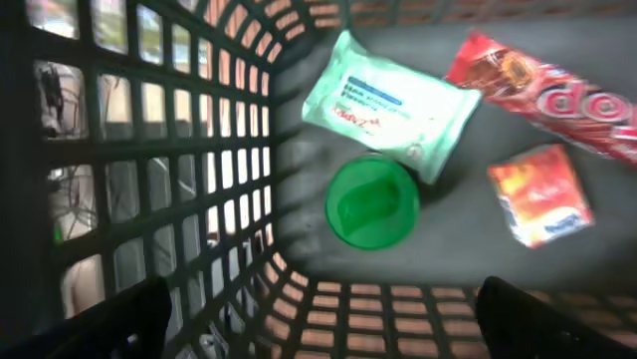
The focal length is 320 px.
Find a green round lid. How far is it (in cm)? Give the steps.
Location: (372, 202)
Endpoints: (324, 201), (419, 201)
Size in the image = 419 − 324 = 95 px
Physical size ≈ 6.4 cm
Depth = focal length × physical size ÷ size in the image = 320 × 6.4 ÷ 95 = 21.6 cm
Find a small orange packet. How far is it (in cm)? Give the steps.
Location: (541, 192)
Endpoints: (524, 154), (558, 238)
Size in the image = √((558 − 524)² + (238 − 154)²) = 91 px
Physical size ≈ 7.2 cm
Depth = focal length × physical size ÷ size in the image = 320 × 7.2 ÷ 91 = 25.3 cm
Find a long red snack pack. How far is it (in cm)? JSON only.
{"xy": [548, 90], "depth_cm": 26.0}
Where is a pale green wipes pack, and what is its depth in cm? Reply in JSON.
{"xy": [388, 101], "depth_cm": 26.6}
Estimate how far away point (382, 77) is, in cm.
26.3
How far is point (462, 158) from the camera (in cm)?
28.7
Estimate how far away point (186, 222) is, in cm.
18.1
